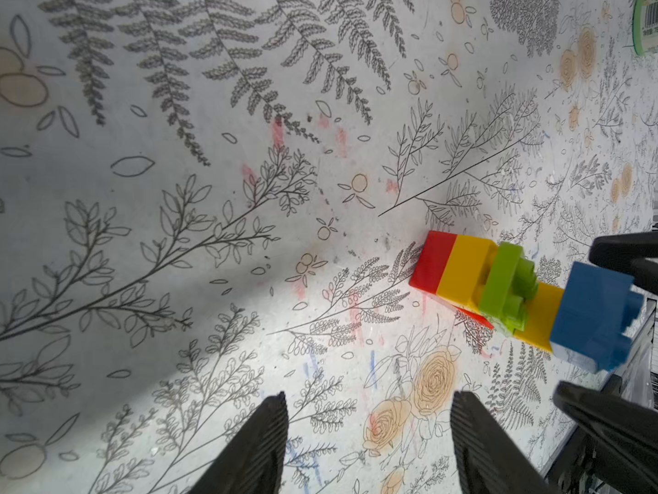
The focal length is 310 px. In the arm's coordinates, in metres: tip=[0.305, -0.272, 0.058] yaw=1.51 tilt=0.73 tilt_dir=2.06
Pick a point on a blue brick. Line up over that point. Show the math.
Blue brick: pixel (601, 306)
Spot straight below the gripper: (298, 346)
Offset right in the picture ≈ 0.081 m
Offset up in the picture ≈ 0.023 m
Picture right, in the arm's axes = (cos(yaw), sin(yaw)) = (cos(1.51), sin(1.51)) = (0.061, 0.998)
Picture up, in the arm's axes = (-sin(yaw), cos(yaw)) = (-0.998, 0.061)
Move = offset right · picture right + offset up · picture up = 0.081 · (0.061, 0.998) + 0.023 · (-0.998, 0.061) = (-0.018, 0.082) m
New position = tip + move = (0.305, -0.272) + (-0.018, 0.082) = (0.287, -0.190) m
Length of the move = √((-0.018)² + 0.082²) = 0.084 m
Lined up before moving (within 0.02 m)? 0.084 ≥ 0.02, so no
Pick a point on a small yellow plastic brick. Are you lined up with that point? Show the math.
Small yellow plastic brick: pixel (473, 253)
Spot straight below the gripper: (298, 346)
Offset right in the picture ≈ 0.075 m
Offset up in the picture ≈ 0.035 m
Picture right, in the arm's axes = (cos(yaw), sin(yaw)) = (cos(1.51), sin(1.51)) = (0.061, 0.998)
Picture up, in the arm's axes = (-sin(yaw), cos(yaw)) = (-0.998, 0.061)
Move = offset right · picture right + offset up · picture up = 0.075 · (0.061, 0.998) + 0.035 · (-0.998, 0.061) = (-0.030, 0.077) m
New position = tip + move = (0.305, -0.272) + (-0.030, 0.077) = (0.275, -0.195) m
Length of the move = √((-0.030)² + 0.077²) = 0.083 m
Lined up (within 0.02 m)? 0.083 ≥ 0.02, so no
